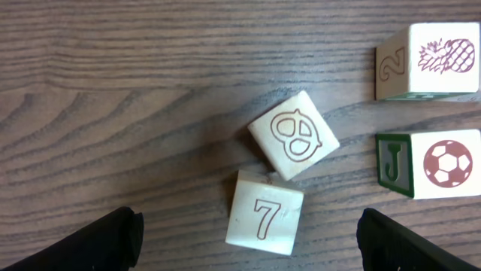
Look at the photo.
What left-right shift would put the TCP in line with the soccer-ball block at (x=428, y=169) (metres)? 0.083 metres right.
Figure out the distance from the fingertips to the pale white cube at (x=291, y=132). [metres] 0.044 metres.
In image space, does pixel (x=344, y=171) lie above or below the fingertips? Above.
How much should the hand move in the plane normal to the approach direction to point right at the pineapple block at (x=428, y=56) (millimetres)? 83 millimetres right / 57 millimetres up.
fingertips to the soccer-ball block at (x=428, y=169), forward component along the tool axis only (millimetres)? 18 millimetres.
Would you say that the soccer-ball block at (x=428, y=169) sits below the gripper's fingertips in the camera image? No.
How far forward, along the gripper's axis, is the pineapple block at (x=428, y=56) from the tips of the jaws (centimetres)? 3.9 centimetres.
